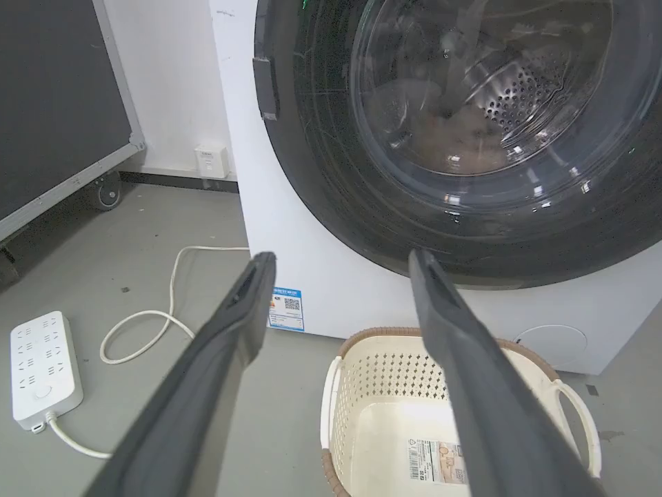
Query: distance camera the blue label near 286,308
Give it in cm.
Result: 61.5
Query: How far away does the point at 115,358 sit from the point where this was shot? Give it in cm.
Result: 65.4
Query: Report the depth value at the washer near 321,276. Give it in cm.
Result: 54.6
Query: For this photo, is the black wheeled case near 12,103 or the perforated drum near 521,90 closer to the camera?
Result: perforated drum
Query: Tell me how far into the scene the point at 9,215 sits, measured from the camera. Give it in cm.
Result: 74.3
Query: Ranking the point at 639,131 and the point at 10,410 by distance from the camera, which comes out farther?
Result: point at 10,410
Query: Estimate depth: the point at 276,169. Give it in cm.
Result: 44.6
Query: What is the distance between the blue label near 286,308 and the washer near 321,276, measured point to point? Give it in cm.
Result: 11.4
